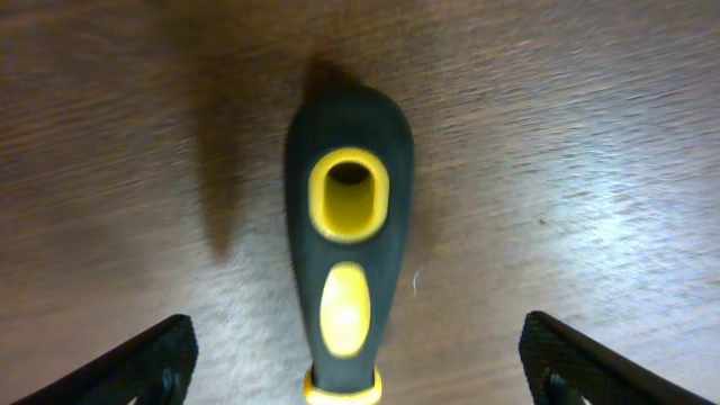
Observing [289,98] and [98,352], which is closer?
[289,98]

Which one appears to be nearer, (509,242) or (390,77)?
(390,77)

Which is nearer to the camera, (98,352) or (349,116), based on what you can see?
(349,116)

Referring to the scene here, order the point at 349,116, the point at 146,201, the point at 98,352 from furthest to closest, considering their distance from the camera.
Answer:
the point at 98,352 > the point at 146,201 > the point at 349,116

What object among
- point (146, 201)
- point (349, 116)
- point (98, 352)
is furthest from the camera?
point (98, 352)

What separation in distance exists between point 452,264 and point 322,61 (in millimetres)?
69

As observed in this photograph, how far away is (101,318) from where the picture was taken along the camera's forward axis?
0.371ft

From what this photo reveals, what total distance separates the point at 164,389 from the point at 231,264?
0.04 metres

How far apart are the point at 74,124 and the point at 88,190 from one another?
0.69 inches

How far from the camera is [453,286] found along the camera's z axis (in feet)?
0.38

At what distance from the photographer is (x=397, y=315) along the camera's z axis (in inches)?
4.75

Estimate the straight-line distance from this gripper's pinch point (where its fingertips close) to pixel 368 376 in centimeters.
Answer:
1.9

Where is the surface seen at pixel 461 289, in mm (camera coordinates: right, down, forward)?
(32, 28, 117)

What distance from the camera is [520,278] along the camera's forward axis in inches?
4.57

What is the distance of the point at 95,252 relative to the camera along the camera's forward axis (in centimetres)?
10.1

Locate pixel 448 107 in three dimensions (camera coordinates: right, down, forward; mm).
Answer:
(21, -23, 87)

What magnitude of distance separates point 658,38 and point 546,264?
0.216 ft

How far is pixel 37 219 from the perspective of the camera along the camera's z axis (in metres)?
0.10

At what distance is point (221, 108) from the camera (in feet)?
0.27

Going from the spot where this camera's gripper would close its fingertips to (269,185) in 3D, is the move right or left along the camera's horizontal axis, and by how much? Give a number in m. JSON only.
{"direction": "left", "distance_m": 0.023}

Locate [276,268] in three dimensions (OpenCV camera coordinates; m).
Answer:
(-0.025, 0.019, 0.108)

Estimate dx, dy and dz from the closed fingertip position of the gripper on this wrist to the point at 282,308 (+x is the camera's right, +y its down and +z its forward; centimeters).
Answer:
(-2.4, 0.0, 2.0)

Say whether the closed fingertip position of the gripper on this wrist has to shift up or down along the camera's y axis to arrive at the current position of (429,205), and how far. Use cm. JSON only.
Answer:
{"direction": "up", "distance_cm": 3.3}

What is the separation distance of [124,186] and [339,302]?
0.06 m

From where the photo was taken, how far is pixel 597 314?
0.418 ft

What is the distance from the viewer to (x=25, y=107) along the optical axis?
8.0 cm

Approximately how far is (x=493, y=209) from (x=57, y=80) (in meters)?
0.11
